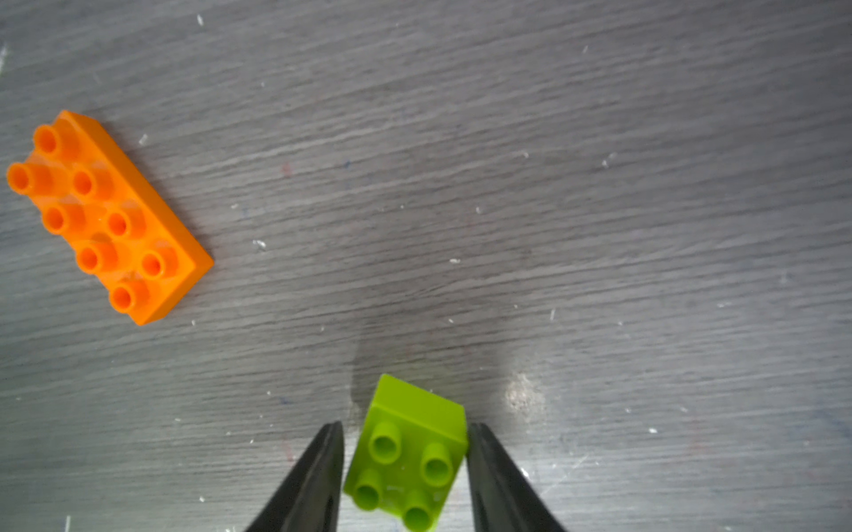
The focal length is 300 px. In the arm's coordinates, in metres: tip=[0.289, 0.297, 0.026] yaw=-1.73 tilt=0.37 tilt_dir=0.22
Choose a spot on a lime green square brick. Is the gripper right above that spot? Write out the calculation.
Lime green square brick: at (411, 460)
Going straight down, the gripper lands at: (415, 437)
Error right in the picture ≈ 0.000 m
Error up in the picture ≈ 0.000 m
Picture right, in the arm's axes = (cos(yaw), sin(yaw)) = (cos(-1.73), sin(-1.73)) = (-0.159, -0.987)
Picture up, in the arm's axes = (-sin(yaw), cos(yaw)) = (0.987, -0.159)
Move = error right · picture right + error up · picture up = 0.000 · (-0.159, -0.987) + 0.000 · (0.987, -0.159) = (0.000, 0.000) m
New position = tip + move = (0.289, 0.297) + (0.000, 0.000) = (0.289, 0.297) m
Length of the move = √(0.000² + 0.000²) = 0.000 m
Lined up (within 0.02 m)? 0.000 < 0.02, so yes
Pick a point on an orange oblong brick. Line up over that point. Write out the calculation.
Orange oblong brick: at (110, 216)
Going straight down, the gripper lands at: (415, 437)
Error right in the picture ≈ -0.097 m
Error up in the picture ≈ 0.064 m
Picture right, in the arm's axes = (cos(yaw), sin(yaw)) = (cos(-1.73), sin(-1.73)) = (-0.159, -0.987)
Picture up, in the arm's axes = (-sin(yaw), cos(yaw)) = (0.987, -0.159)
Move = error right · picture right + error up · picture up = -0.097 · (-0.159, -0.987) + 0.064 · (0.987, -0.159) = (0.079, 0.086) m
New position = tip + move = (0.289, 0.297) + (0.079, 0.086) = (0.368, 0.383) m
Length of the move = √(0.079² + 0.086²) = 0.117 m
Lined up already (within 0.02 m)? 0.117 ≥ 0.02, so no
